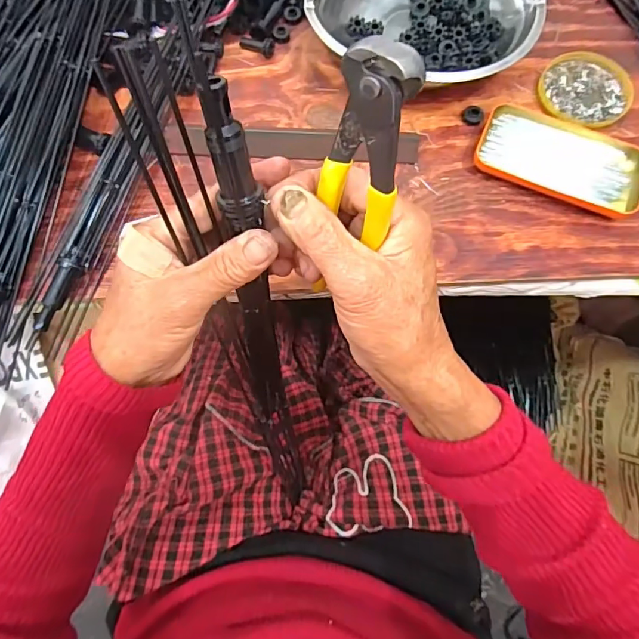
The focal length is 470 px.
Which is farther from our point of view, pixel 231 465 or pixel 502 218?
pixel 231 465

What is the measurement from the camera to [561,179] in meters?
0.463

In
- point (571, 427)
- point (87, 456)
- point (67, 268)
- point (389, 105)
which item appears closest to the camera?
point (389, 105)

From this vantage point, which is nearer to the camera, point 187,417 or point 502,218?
point 502,218

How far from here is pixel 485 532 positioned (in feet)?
1.019

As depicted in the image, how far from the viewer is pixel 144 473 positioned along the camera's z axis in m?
0.548

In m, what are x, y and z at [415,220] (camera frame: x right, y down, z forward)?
(0.048, -0.051, 0.239)

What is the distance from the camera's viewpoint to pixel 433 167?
1.481 ft

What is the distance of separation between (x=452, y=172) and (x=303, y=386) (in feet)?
0.954

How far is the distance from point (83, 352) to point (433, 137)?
1.234ft

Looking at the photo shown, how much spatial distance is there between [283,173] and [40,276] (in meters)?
0.297

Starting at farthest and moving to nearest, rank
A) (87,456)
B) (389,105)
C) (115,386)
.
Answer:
(87,456) → (115,386) → (389,105)

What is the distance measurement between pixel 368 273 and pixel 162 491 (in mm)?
359

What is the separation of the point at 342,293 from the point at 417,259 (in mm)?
43

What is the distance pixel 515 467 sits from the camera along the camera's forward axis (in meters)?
0.266

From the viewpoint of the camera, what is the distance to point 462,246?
0.440m

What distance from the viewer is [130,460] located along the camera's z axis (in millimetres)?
311

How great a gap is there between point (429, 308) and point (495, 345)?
0.827 metres

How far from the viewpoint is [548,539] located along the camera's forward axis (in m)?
0.283

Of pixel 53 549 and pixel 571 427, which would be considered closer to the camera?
pixel 53 549

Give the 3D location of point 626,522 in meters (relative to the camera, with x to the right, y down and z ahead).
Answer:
(0.535, 0.347, 0.953)

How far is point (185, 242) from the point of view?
245 millimetres

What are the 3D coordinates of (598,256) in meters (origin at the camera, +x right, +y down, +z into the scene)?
(0.246, -0.060, 0.441)
